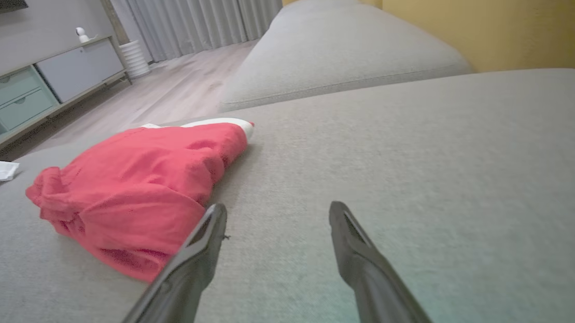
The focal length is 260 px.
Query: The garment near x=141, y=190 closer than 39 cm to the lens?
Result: Yes
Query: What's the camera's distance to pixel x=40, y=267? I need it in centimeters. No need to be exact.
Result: 19 cm
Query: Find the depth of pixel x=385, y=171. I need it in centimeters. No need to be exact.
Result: 20 cm
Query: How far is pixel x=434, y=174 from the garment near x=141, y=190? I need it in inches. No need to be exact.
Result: 8 in
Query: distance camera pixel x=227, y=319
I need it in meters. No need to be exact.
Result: 0.13 m
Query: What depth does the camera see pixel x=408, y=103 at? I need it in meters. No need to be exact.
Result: 0.30 m
